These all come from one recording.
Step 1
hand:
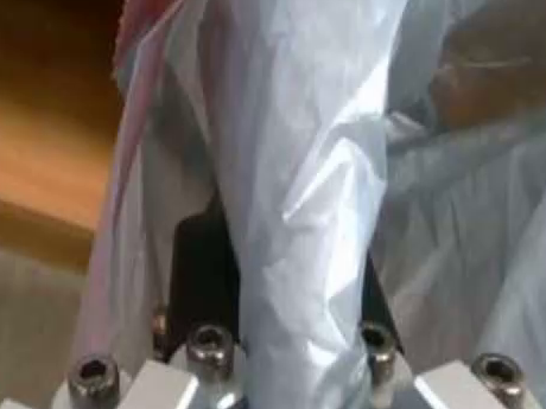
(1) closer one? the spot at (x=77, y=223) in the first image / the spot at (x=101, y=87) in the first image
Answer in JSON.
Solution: {"estimate": "spot at (x=77, y=223) in the first image"}
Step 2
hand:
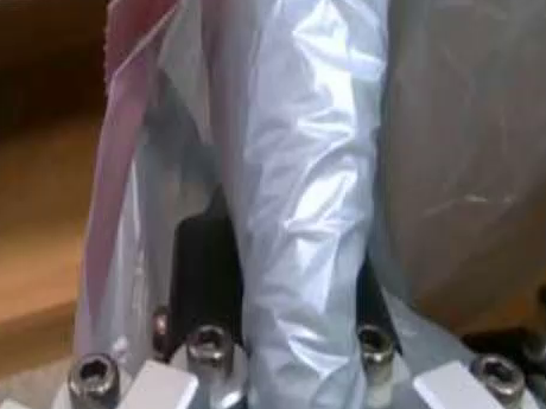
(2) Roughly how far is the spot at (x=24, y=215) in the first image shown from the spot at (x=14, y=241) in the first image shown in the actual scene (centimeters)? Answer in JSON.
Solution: {"estimate_cm": 4.7}
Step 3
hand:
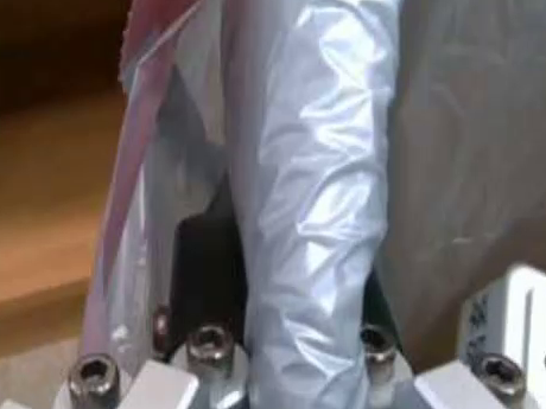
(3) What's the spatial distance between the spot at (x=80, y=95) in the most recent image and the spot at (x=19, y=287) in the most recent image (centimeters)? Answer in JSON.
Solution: {"estimate_cm": 19.1}
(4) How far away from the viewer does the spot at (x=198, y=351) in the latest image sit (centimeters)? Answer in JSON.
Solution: {"estimate_cm": 10.3}
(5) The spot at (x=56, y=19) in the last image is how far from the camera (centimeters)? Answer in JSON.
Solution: {"estimate_cm": 63.6}
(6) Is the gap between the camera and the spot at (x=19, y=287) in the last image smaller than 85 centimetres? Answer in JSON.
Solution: {"estimate": true}
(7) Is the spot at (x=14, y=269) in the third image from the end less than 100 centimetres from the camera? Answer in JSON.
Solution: {"estimate": true}
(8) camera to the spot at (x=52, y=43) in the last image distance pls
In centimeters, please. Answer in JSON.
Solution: {"estimate_cm": 62.5}
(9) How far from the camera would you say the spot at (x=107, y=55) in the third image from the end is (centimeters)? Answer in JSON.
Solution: {"estimate_cm": 52.2}
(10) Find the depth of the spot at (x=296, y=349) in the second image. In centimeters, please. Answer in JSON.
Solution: {"estimate_cm": 9.3}
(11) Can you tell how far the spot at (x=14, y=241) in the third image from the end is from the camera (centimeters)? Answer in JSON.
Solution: {"estimate_cm": 45.2}
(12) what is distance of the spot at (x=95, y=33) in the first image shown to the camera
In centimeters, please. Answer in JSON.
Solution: {"estimate_cm": 52.7}
